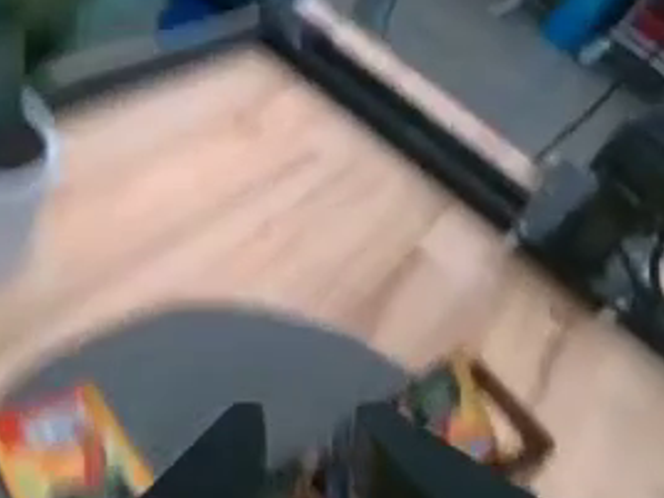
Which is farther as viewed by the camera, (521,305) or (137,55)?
(521,305)

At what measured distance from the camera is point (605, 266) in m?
0.749

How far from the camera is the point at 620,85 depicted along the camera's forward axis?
4.234 meters

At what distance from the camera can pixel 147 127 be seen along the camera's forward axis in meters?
0.609

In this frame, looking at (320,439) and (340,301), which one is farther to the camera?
(340,301)

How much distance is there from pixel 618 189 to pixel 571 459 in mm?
254

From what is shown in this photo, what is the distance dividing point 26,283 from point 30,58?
0.146 m

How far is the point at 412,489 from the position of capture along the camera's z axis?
0.078 metres

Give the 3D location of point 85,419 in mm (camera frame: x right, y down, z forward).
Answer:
(-123, 85, 385)

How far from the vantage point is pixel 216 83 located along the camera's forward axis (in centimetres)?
70.6

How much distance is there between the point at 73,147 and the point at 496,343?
35.0cm

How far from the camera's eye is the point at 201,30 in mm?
731

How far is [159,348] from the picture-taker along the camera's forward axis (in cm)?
45.4

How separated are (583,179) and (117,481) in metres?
0.589

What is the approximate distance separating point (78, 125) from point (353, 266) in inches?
8.96

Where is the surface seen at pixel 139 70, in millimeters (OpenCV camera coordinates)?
(-156, -144, 644)

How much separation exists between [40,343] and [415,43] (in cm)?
325.3

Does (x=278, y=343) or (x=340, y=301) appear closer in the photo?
(x=278, y=343)

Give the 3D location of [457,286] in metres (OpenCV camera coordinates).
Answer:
(0.099, 0.031, 0.666)

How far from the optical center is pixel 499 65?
3.805 meters

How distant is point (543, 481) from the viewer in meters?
0.547

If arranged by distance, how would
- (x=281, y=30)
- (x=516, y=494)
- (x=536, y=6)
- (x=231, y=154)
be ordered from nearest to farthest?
(x=516, y=494), (x=231, y=154), (x=281, y=30), (x=536, y=6)

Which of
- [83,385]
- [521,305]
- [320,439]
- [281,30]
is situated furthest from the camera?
[281,30]
